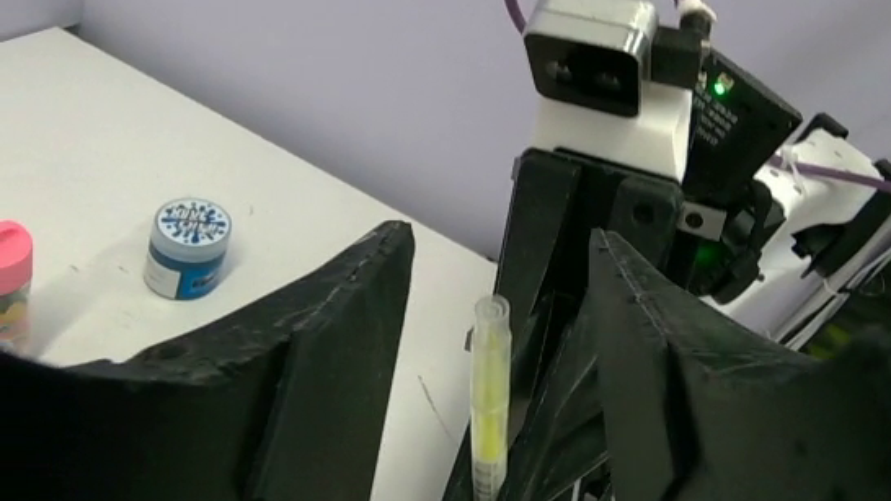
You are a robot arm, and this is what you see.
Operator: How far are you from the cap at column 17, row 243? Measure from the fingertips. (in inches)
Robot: 16.6
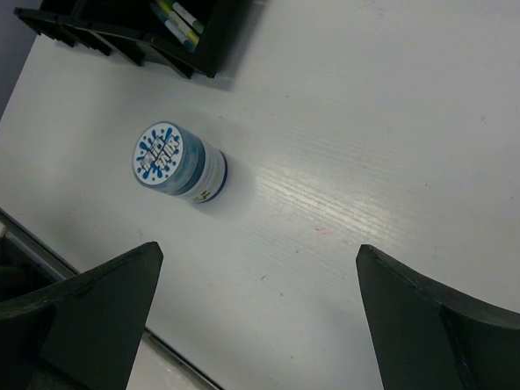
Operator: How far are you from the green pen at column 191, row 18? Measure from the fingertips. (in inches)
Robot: 14.3
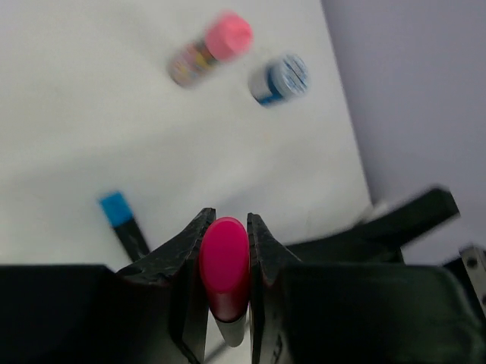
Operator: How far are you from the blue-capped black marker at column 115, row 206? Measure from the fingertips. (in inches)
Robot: 8.9
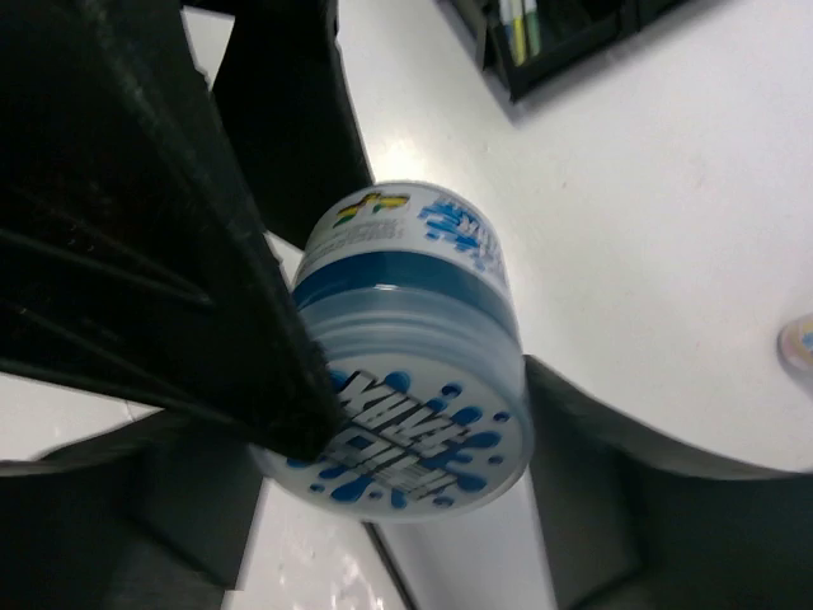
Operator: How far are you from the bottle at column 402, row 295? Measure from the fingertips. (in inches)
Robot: 2.1
